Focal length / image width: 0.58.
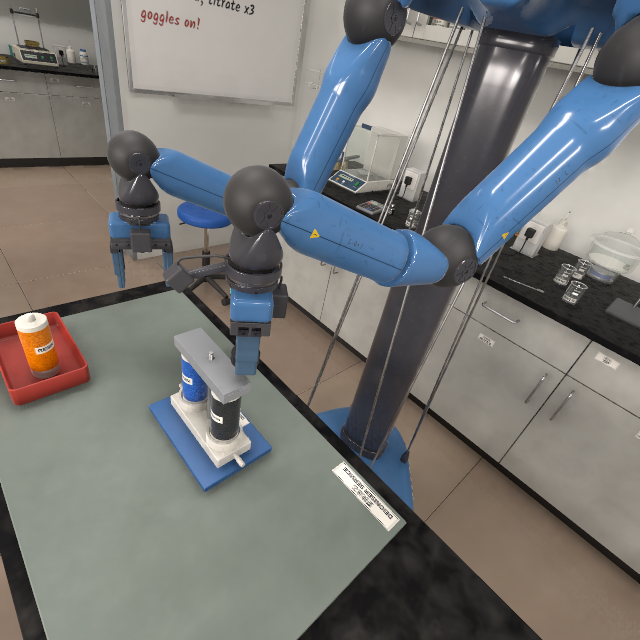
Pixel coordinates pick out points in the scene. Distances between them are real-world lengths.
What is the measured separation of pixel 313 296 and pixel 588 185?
1473 mm

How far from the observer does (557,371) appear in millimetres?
1410

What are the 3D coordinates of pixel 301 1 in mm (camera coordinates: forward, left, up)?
(2525, 122, 2104)

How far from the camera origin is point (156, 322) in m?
0.898

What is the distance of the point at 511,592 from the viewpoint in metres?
1.374

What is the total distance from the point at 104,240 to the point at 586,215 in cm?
305.7

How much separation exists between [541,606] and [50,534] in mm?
1597

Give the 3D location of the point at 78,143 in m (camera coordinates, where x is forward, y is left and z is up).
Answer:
(3.836, 2.424, 1.771)

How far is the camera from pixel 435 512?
5.151 feet

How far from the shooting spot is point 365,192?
205.1 centimetres

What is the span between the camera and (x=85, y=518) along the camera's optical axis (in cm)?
53.5

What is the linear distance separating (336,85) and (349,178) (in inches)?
55.32

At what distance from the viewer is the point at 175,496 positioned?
1.908 feet

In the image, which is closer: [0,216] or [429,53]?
[429,53]

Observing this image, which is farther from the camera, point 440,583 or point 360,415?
point 360,415

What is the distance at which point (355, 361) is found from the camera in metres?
2.253

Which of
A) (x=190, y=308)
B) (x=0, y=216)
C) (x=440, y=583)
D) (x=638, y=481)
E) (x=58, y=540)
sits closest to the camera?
(x=58, y=540)

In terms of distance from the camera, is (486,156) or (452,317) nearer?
(486,156)

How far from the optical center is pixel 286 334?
2.340 m

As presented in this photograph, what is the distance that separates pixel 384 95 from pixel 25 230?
267.2 cm

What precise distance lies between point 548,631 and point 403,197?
1962 millimetres

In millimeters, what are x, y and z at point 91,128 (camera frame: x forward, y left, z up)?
(3843, 2297, 1925)

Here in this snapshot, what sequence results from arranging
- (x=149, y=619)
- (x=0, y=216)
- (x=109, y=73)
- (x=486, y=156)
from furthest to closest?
(x=0, y=216), (x=109, y=73), (x=486, y=156), (x=149, y=619)
